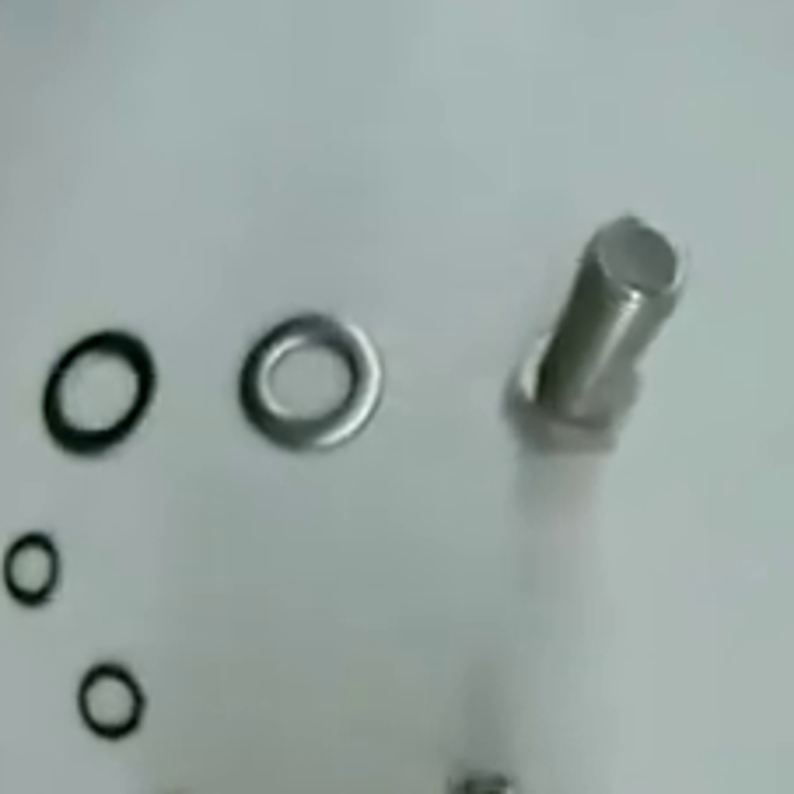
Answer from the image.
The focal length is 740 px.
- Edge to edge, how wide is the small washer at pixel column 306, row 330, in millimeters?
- Width-wise, the small washer at pixel column 306, row 330 comes in at 36 mm.
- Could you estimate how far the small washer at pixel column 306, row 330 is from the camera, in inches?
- The distance from the camera to the small washer at pixel column 306, row 330 is 7 in.
